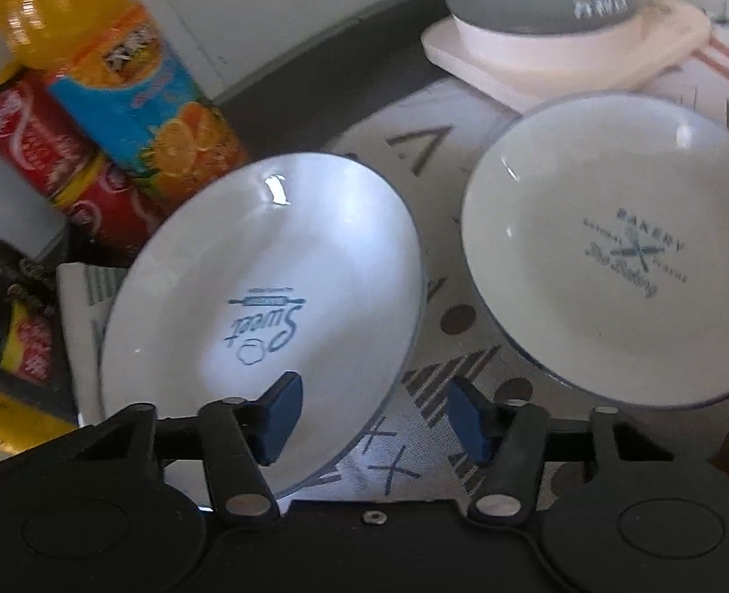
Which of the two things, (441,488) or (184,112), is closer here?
(441,488)

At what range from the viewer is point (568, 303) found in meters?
0.18

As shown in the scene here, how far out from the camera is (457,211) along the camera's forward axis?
0.23 m

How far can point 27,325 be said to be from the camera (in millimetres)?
202

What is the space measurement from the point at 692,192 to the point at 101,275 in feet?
1.23

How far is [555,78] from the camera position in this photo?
22.0cm

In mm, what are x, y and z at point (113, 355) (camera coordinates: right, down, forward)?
(-153, 37, 225)

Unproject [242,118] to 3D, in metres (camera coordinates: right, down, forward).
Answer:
(-0.100, -0.143, 0.314)

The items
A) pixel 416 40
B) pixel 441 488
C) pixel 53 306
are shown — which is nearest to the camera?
pixel 441 488

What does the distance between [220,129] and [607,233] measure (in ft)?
0.83

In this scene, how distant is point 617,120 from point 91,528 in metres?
0.27

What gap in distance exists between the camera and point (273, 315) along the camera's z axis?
0.778 ft

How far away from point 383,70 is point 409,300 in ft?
0.73

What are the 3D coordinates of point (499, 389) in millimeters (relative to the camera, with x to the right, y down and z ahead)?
(58, 41, 175)

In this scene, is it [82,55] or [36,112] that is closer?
[82,55]

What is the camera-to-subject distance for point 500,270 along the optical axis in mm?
178

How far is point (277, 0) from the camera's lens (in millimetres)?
278

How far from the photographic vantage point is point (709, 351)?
0.14 m

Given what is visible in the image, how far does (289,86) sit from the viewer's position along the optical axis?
31.5 centimetres

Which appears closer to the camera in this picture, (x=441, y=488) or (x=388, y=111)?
(x=441, y=488)

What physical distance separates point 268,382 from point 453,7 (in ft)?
0.88

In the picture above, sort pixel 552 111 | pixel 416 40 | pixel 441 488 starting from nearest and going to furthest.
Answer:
pixel 441 488 < pixel 552 111 < pixel 416 40
